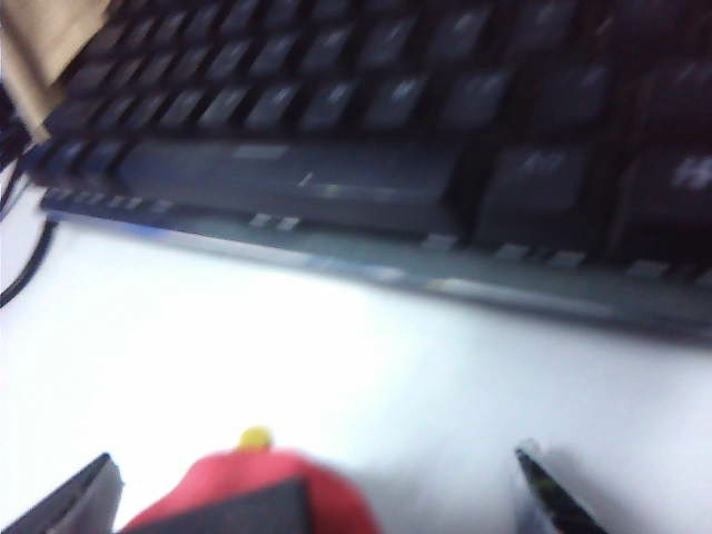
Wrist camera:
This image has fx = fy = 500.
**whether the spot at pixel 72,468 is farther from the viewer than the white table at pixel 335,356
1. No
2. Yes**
2

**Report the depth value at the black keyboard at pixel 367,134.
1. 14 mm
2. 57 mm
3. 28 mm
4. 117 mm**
4

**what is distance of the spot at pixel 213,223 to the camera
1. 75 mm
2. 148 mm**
2

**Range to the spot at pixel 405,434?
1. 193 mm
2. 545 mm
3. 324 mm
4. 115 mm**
4

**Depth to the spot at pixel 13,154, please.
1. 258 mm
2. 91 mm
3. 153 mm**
1

